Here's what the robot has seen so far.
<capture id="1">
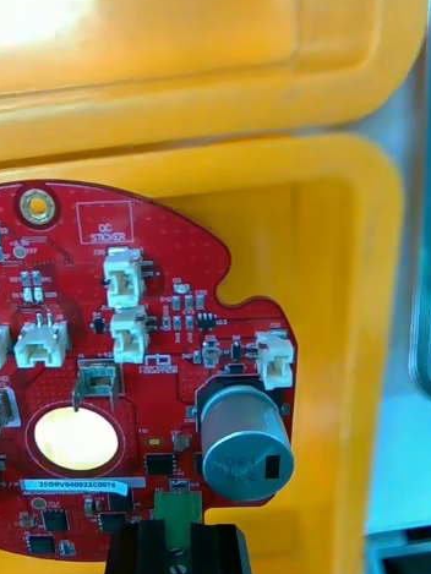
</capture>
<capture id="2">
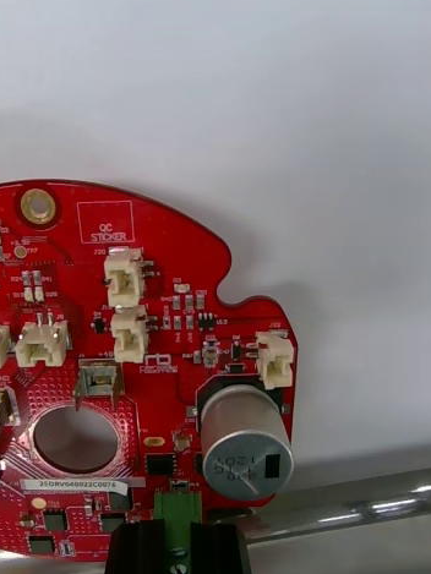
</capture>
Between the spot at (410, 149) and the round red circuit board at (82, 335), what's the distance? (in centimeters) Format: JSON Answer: {"result_cm": 7.6}
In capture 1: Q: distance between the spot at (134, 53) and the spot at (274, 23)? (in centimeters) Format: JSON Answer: {"result_cm": 5.9}
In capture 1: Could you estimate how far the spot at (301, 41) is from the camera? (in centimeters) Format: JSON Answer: {"result_cm": 20.8}
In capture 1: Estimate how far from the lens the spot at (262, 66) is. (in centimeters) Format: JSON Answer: {"result_cm": 20.9}
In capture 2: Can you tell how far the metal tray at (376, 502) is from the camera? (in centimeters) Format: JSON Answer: {"result_cm": 13.0}
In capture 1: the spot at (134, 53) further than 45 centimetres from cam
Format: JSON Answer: {"result": false}
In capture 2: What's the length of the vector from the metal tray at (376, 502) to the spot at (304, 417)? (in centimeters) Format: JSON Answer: {"result_cm": 3.3}
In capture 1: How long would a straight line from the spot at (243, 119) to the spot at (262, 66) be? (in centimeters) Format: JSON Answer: {"result_cm": 6.7}
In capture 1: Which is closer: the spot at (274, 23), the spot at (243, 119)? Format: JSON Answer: {"result": "spot at (243, 119)"}
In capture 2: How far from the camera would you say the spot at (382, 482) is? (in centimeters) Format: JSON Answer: {"result_cm": 13.3}
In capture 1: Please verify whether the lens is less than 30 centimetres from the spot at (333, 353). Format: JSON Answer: {"result": true}
